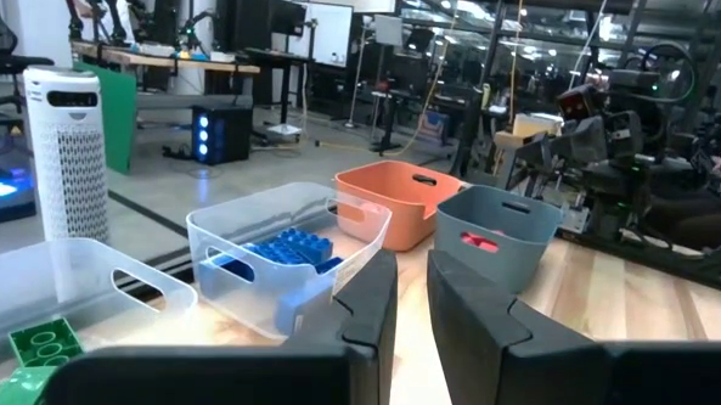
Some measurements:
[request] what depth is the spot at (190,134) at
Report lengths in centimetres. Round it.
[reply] About 364 cm.
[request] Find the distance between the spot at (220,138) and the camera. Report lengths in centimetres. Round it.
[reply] About 303 cm.
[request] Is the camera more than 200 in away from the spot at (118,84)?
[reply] No.
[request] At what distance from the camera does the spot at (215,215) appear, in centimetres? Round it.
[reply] About 43 cm.
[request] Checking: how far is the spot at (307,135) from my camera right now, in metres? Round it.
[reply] About 4.07 m.
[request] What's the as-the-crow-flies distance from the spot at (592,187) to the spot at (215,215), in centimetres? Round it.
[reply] About 56 cm.
